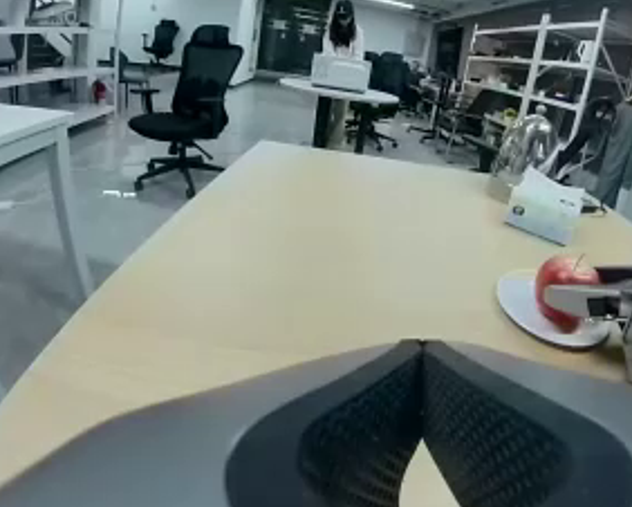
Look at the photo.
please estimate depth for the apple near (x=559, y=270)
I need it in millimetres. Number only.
325
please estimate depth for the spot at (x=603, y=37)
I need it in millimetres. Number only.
2050
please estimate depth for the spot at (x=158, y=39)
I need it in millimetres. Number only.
5271
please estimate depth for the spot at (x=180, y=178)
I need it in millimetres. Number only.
2525
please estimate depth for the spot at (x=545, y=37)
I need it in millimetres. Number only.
2694
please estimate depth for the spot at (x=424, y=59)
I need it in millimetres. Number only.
4593
